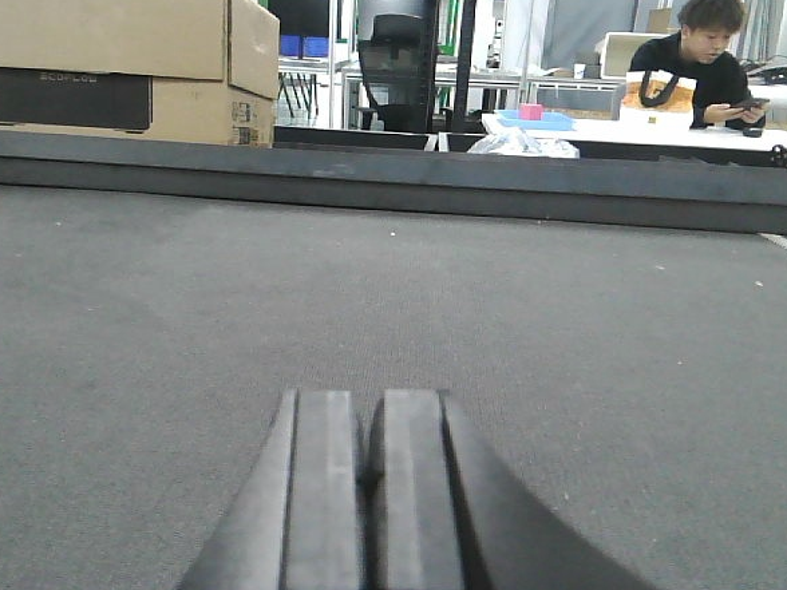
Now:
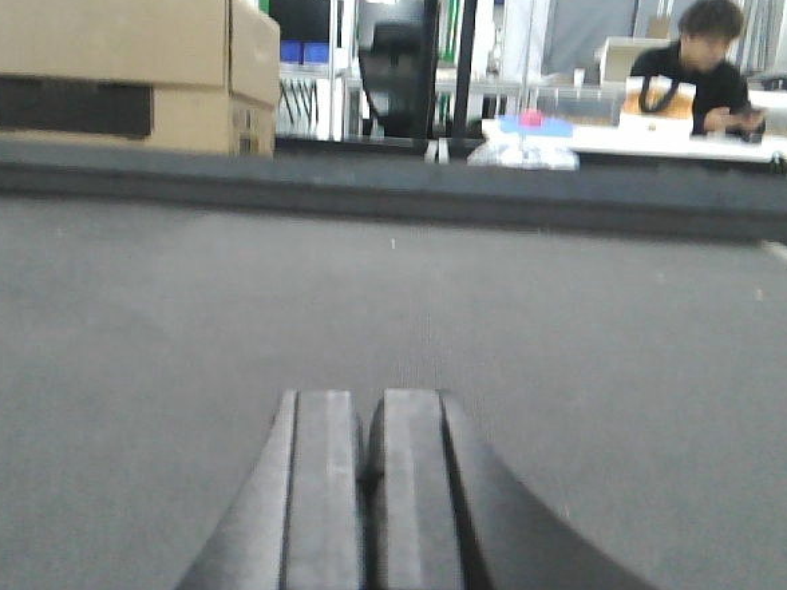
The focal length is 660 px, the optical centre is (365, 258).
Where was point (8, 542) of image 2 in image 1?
[8, 526]
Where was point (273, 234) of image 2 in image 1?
[273, 226]
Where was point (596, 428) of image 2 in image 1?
[595, 415]
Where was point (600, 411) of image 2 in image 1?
[599, 398]
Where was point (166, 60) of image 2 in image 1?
[165, 52]
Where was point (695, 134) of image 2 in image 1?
[695, 127]
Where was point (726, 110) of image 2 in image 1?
[726, 104]
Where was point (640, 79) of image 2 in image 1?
[640, 73]
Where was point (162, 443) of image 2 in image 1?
[162, 430]
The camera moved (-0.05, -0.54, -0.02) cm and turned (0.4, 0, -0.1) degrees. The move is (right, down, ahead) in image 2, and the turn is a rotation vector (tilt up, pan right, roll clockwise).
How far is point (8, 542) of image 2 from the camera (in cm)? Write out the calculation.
Match in image 1: (8, 526)
Lens distortion: small
Without the rotation = (8, 526) rotated by (-0.4, 0, 0.1) degrees = (7, 531)
Shift in y = 531 - 542 = -11 px
Pixels from centre = 531 - 258 = 273 px
Depth = (focal length · move down - pixels from centre · move ahead) / shift = (660 · (-0.54) - 273 · (-0.02)) / (-11) = (-356.4 - (-5.46)) / (-11) = -350.94 / (-11) = 31.9 cm
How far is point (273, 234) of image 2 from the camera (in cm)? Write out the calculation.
Match in image 1: (273, 226)
Lens distortion: small
Without the rotation = (273, 226) rotated by (-0.4, 0, 0.1) degrees = (273, 230)
Shift in y = 230 - 234 = -4 px, too small to triangulate
Depth by eye ≈ 81.9 cm
